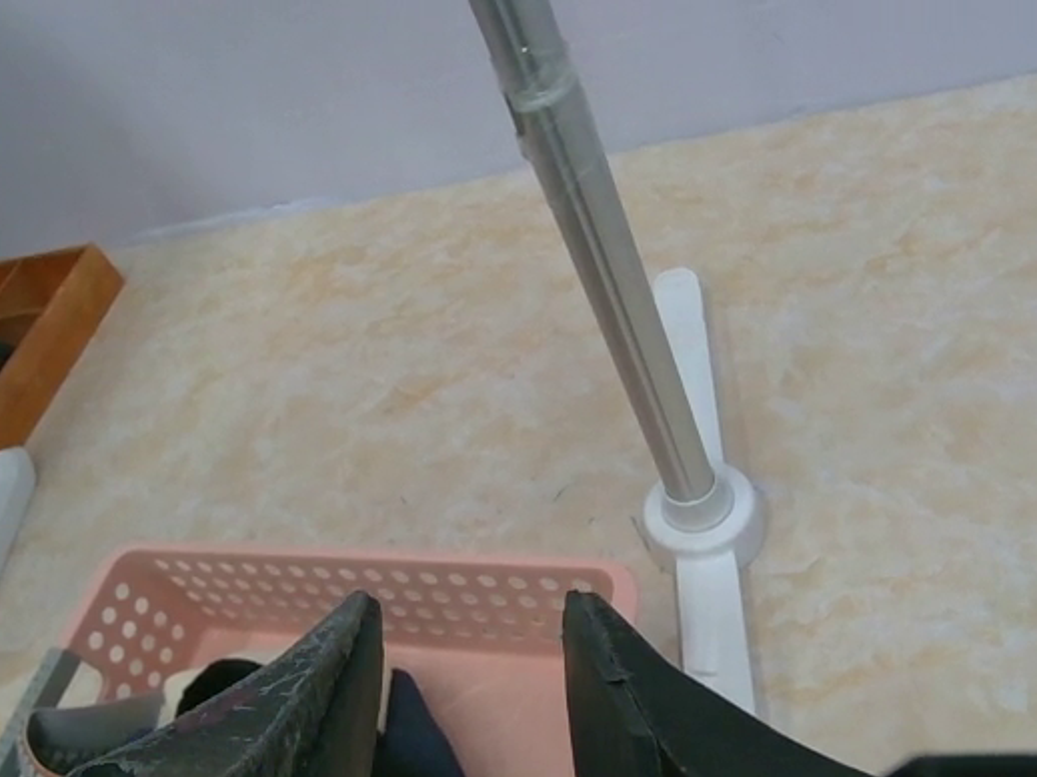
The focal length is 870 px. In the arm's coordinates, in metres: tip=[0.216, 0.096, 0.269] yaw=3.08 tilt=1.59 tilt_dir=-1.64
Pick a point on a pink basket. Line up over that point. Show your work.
Pink basket: pixel (189, 605)
Spot straight below the gripper: below the image
Gap right in the image ≈ -0.253 m
Gap up in the image ≈ 0.194 m
Image right, in the arm's axes = (cos(yaw), sin(yaw)) = (cos(3.08), sin(3.08)) = (-0.998, 0.062)
Image up, in the arm's axes = (-sin(yaw), cos(yaw)) = (-0.062, -0.998)
Move = gap right × image right + gap up × image up = -0.253 × (-0.998, 0.062) + 0.194 × (-0.062, -0.998) = (0.240, -0.209) m
New position = tip + move = (0.216, 0.096) + (0.240, -0.209) = (0.456, -0.113) m
Distance to move = √(0.240² + (-0.209)²) = 0.318 m
Lined up to begin with (within 0.02 m)? 0.318 ≥ 0.02, so no
